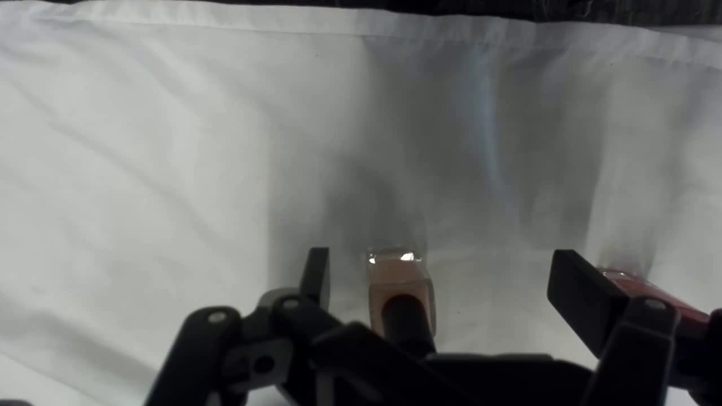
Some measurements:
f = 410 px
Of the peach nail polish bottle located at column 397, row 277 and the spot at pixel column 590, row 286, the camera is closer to the spot at pixel column 590, row 286.
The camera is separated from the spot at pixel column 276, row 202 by 20.2 centimetres.
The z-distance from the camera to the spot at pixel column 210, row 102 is 19.2 centimetres.
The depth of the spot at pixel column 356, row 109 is 19.2 centimetres.
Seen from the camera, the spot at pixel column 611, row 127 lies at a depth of 19.4 centimetres.
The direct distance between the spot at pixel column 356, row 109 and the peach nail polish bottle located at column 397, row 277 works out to 7.9 centimetres.
